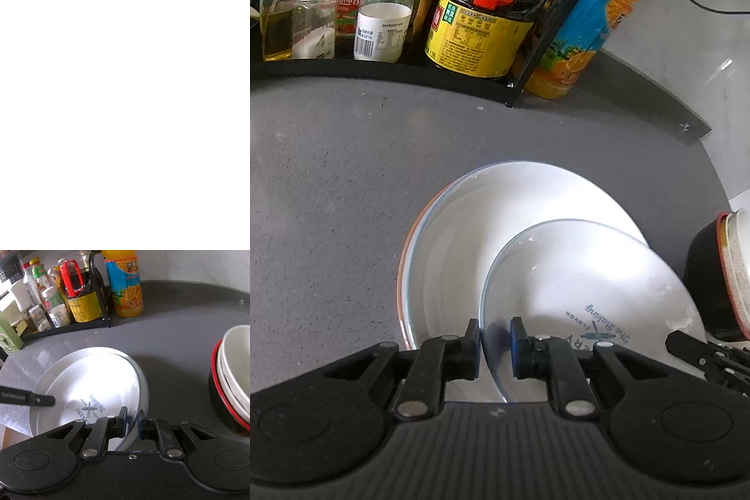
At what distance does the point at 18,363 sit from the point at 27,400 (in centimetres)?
31.9

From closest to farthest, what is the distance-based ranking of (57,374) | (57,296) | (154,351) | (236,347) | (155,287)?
1. (236,347)
2. (57,374)
3. (154,351)
4. (57,296)
5. (155,287)

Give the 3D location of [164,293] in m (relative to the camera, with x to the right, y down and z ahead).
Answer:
(0.141, -0.302, 0.452)

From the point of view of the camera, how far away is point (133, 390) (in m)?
0.16

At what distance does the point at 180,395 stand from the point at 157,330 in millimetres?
181

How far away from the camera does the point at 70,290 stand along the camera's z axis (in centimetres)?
28.7

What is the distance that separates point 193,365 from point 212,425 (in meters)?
0.13

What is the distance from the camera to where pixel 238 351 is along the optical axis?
0.563ft

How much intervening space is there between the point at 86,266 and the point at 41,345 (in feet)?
0.91

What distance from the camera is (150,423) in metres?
0.10

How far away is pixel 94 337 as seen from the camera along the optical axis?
0.36 m

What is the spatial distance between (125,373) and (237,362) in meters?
0.19

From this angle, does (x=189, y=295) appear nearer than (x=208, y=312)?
No

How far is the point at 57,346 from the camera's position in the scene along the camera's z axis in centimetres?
37.7

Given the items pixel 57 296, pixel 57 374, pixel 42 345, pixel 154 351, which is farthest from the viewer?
pixel 42 345

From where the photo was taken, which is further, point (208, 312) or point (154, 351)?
point (208, 312)

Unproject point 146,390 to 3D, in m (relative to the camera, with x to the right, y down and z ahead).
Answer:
(0.023, 0.017, 0.155)

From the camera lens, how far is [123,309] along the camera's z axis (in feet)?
1.20

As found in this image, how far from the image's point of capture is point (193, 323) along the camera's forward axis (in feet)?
1.10

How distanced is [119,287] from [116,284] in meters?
0.01

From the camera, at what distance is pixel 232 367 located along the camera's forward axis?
180 millimetres

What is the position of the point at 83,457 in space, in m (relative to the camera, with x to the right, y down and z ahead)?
(-0.018, 0.035, 0.052)
